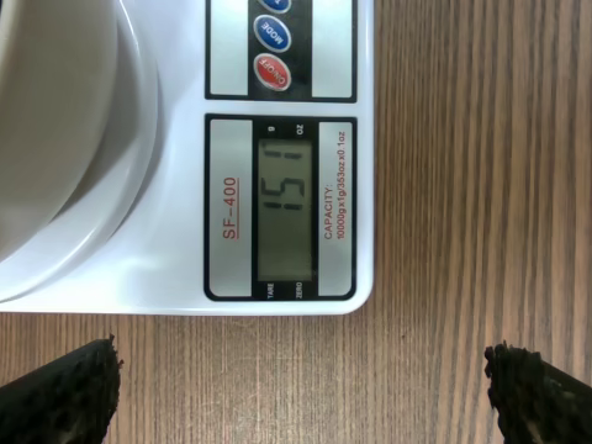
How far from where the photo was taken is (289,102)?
0.486ft

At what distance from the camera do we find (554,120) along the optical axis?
0.159m

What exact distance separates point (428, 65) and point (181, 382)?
0.168m

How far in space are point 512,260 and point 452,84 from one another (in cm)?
7.7

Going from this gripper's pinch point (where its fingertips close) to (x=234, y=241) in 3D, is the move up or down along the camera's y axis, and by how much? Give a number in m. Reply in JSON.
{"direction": "up", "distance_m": 0.027}

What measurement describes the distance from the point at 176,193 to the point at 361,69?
82 mm

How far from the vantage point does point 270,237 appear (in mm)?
148

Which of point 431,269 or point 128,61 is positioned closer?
point 128,61

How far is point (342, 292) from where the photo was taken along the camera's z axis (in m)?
0.148

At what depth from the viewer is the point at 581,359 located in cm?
15.8

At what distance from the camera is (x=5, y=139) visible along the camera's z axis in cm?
7.6

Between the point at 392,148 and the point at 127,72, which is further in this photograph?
the point at 392,148

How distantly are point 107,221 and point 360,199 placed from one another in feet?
0.294

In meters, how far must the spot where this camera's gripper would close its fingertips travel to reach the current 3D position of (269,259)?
0.058

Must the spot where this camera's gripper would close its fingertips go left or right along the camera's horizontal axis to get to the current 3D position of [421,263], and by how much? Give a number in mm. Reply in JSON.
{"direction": "right", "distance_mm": 48}

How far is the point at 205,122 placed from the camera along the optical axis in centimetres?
14.7

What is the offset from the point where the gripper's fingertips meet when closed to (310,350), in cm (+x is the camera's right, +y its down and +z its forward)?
(0.2, 2.0, 7.2)

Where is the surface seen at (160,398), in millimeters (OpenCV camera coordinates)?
(-57, 75, 172)

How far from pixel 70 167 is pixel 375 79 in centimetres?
12.0

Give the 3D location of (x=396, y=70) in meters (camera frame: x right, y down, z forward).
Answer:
(0.042, -0.062, 0.163)

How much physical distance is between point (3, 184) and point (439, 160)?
143 millimetres

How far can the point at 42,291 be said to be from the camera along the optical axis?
0.151 m

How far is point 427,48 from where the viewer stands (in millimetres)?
162

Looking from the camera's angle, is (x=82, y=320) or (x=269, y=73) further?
(x=82, y=320)

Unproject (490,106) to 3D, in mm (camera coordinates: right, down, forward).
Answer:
(80, -47, 160)
